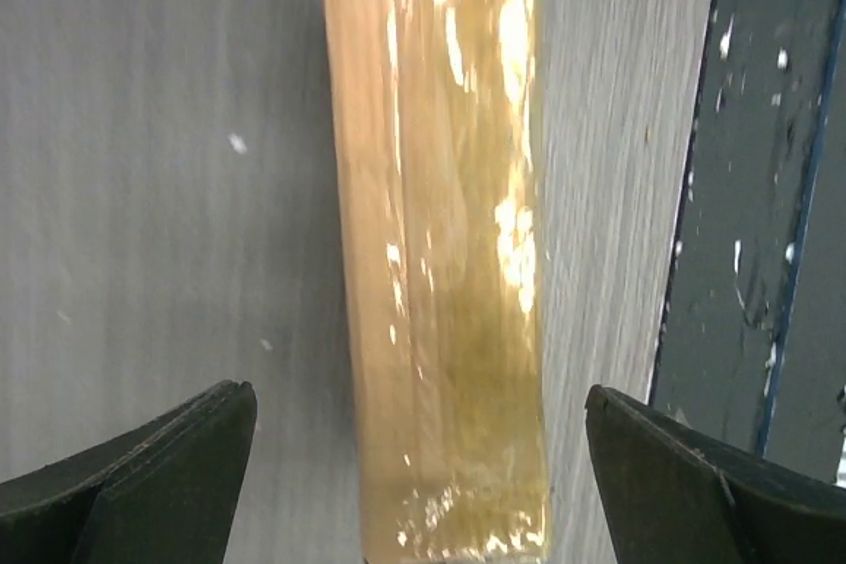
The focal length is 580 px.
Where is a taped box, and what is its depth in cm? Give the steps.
Position in the image: (433, 48)
Edges: (344, 271), (542, 265)
Size in the image = √((542 - 344)² + (271 - 265)²) = 198 px
True size ≈ 5.1 cm
Distance = focal length × true size / size in the image = 580 × 5.1 / 198 = 14.9 cm
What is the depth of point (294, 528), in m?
0.25
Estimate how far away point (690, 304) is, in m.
0.26
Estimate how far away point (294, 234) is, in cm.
23.1
